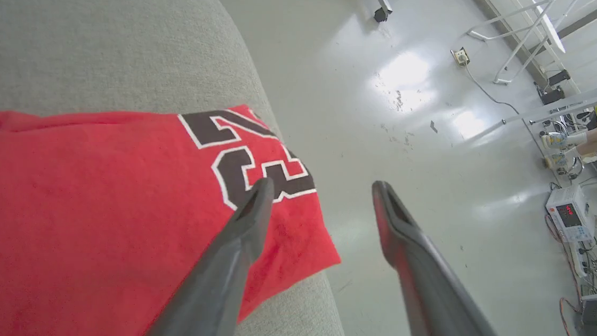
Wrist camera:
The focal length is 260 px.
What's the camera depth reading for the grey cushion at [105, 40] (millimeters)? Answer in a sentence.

In this image, the depth of the grey cushion at [105, 40] is roughly 198mm.

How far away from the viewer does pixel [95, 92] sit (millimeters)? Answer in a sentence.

The camera is separated from pixel [95, 92] by 179mm.

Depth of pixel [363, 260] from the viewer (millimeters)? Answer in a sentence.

The distance between the camera and pixel [363, 260] comes out to 702mm.

